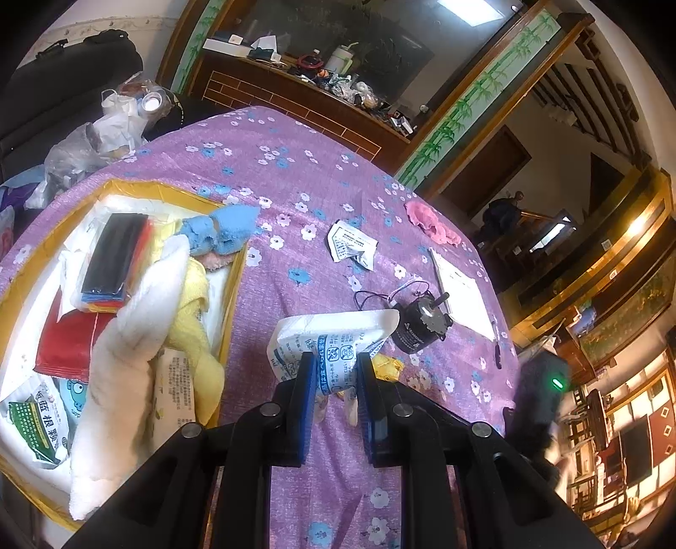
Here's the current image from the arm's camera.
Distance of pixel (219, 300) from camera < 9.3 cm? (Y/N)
N
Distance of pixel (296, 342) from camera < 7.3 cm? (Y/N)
N
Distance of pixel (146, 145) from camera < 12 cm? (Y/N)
N
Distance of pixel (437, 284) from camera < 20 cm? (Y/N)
N
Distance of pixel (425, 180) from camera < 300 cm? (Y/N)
Y
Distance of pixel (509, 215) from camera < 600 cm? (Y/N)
Y
